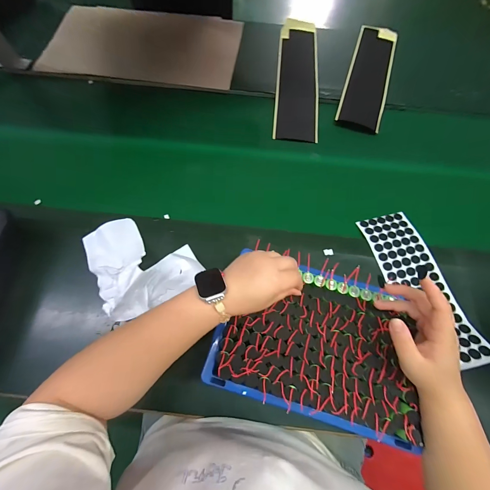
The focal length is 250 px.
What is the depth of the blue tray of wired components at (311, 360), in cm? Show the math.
Opposite edges: (202, 370), (422, 444)
Physical size ≈ 33.8 cm
Apparent size = √((422 - 202)² + (444 - 370)²) = 232 px
Distance = focal length · physical size / apparent size = 250 · 33.8 / 232 = 36.4 cm
